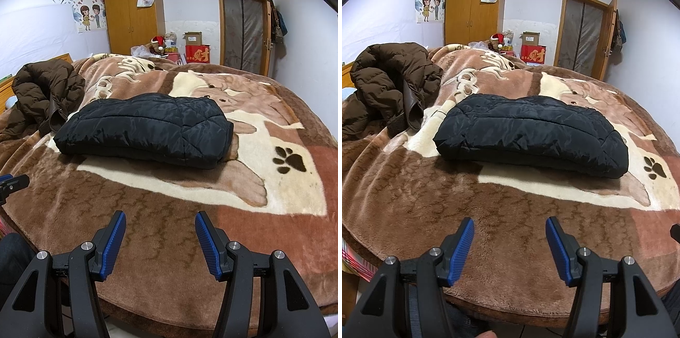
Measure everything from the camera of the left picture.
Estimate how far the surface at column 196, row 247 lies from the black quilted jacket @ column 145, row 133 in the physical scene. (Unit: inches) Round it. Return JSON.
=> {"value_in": 10}
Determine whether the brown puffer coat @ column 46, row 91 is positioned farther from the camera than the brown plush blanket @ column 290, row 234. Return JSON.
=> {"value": true}
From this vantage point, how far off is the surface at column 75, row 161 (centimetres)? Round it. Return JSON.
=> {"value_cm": 43}
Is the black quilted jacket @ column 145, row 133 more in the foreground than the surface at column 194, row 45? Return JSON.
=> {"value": true}
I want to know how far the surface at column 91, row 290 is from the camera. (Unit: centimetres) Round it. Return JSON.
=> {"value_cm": 5}
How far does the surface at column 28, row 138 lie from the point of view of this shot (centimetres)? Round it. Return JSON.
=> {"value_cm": 56}
